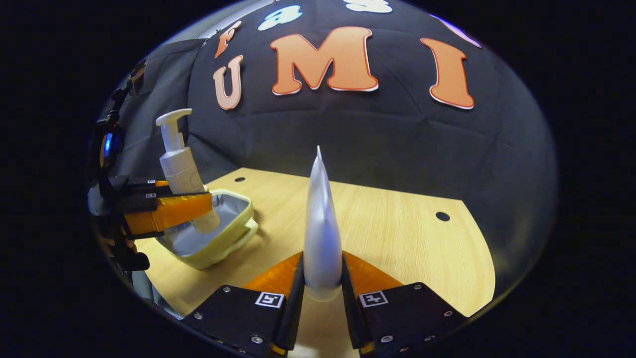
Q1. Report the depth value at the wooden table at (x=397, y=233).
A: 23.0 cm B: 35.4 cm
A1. B

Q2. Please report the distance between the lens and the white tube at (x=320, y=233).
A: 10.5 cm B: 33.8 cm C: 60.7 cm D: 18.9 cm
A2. A

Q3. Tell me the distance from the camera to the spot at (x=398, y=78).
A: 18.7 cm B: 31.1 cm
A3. B

